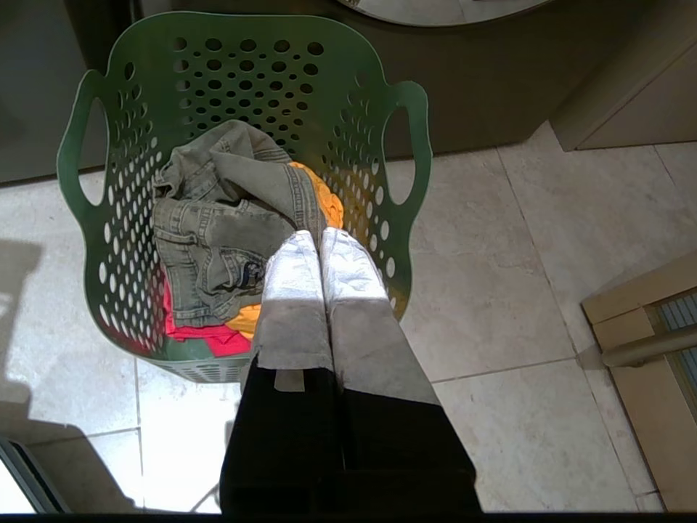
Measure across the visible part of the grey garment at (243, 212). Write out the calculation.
True span: about 21.1 cm
Endpoints: (160, 256), (308, 178)
Span in the image = sqrt((308 - 160)^2 + (256 - 178)^2) = 167 px
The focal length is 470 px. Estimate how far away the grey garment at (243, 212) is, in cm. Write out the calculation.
Distance = focal length * true span / span in the image = 470 * 21.1 / 167 = 59.4 cm
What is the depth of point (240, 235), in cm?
55.0
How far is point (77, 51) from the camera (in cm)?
54.5
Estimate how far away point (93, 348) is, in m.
0.657
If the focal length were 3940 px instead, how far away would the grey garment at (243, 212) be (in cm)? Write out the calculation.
Distance = focal length * true span / span in the image = 3940 * 21.1 / 167 = 497.8 cm
